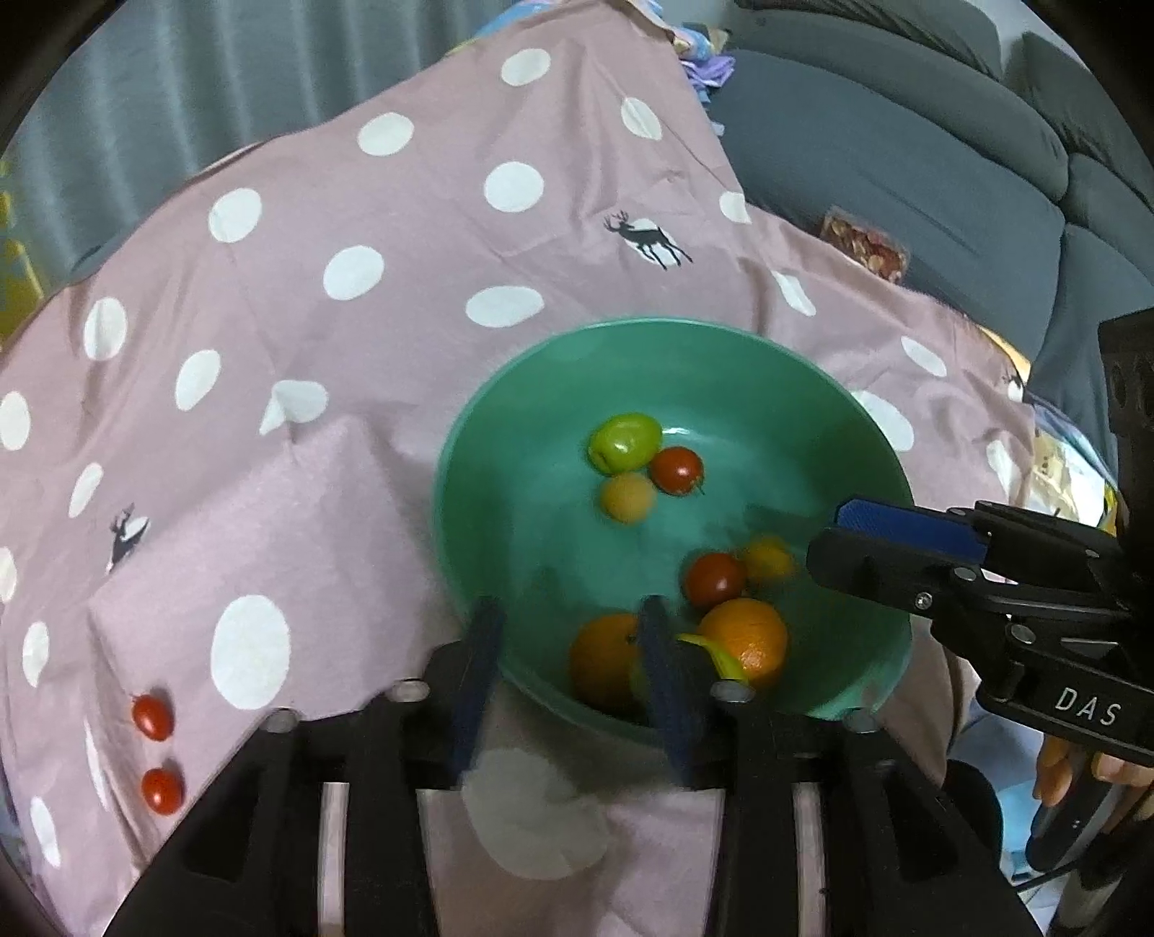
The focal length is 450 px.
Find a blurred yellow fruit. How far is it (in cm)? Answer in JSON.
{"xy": [627, 498], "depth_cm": 23.3}
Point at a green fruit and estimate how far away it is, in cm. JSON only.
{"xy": [625, 442], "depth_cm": 24.3}
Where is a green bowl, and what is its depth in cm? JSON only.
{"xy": [490, 433], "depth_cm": 20.4}
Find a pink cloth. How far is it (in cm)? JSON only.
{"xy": [345, 217], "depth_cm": 37.6}
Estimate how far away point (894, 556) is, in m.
0.095
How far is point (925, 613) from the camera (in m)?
0.085
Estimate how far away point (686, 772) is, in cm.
6.5
